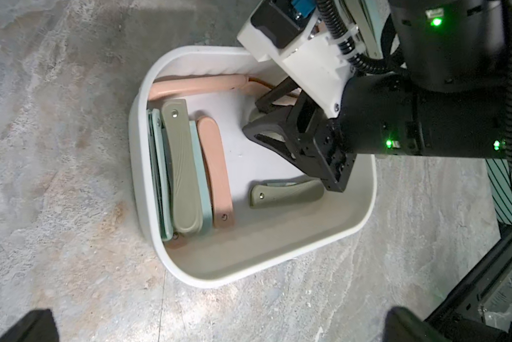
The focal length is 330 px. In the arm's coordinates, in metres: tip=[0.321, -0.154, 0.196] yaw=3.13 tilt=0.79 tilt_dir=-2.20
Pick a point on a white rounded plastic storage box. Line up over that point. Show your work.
White rounded plastic storage box: pixel (269, 236)
Spot straight below the gripper: (91, 237)
Gap right in the image ≈ 0.152 m
Gap up in the image ≈ -0.006 m
Image right, in the arm's axes = (cos(yaw), sin(yaw)) = (cos(3.13), sin(3.13)) = (-1.000, 0.012)
Image up, in the arm's axes = (-sin(yaw), cos(yaw)) = (-0.012, -1.000)
Move = gap right * image right + gap up * image up = 0.152 * (-1.000, 0.012) + (-0.006) * (-0.012, -1.000) = (-0.152, 0.008) m
Target = tip + move = (0.321, -0.154) + (-0.152, 0.008) = (0.169, -0.146) m
Length of the move = sqrt((-0.152)^2 + 0.008^2) = 0.152 m
Lined up before the move (within 0.02 m)? 0.152 >= 0.02, so no
